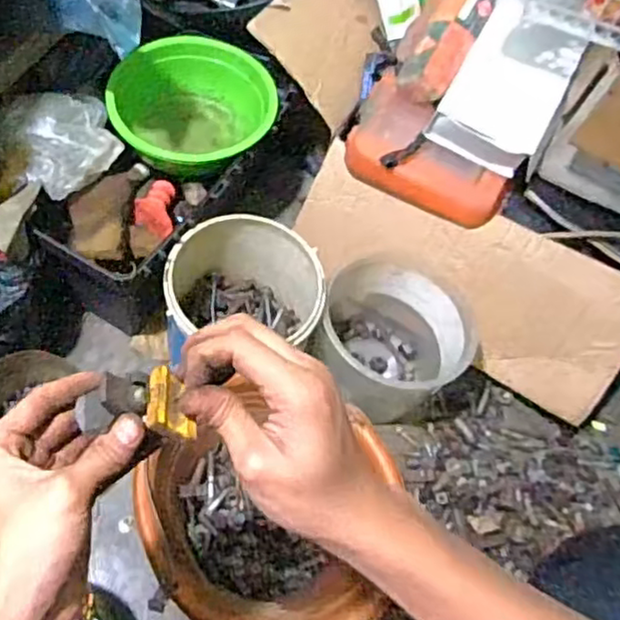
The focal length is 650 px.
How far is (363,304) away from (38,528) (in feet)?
2.14

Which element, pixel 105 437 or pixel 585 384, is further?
pixel 585 384

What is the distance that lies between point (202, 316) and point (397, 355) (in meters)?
0.26

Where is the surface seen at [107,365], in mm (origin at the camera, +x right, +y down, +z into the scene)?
(-266, 70, 826)

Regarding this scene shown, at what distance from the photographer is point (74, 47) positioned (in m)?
0.74

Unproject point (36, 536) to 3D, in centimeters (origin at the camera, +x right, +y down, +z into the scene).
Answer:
(-13.2, 10.8, 30.8)

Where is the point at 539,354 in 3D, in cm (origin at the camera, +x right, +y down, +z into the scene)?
(25.5, 4.1, 86.6)

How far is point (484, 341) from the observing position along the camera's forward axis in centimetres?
89.0

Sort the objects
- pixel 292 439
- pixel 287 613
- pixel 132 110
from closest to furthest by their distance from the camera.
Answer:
pixel 292 439 < pixel 287 613 < pixel 132 110

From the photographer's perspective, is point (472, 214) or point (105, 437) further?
point (472, 214)

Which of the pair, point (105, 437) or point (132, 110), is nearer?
point (105, 437)

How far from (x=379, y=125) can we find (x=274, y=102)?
0.448ft

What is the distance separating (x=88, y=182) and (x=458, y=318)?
461 millimetres

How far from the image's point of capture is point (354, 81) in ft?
2.98

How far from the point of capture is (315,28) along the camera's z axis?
87.2 cm

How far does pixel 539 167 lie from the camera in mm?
850

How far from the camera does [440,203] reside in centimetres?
84.4

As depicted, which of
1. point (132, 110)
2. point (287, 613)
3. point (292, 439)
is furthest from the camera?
point (132, 110)

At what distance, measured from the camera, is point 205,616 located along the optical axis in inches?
24.37

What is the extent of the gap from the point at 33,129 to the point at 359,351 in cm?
51.1

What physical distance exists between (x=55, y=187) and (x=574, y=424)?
2.222 feet

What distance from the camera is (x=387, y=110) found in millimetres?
846

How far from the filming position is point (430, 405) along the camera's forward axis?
890mm
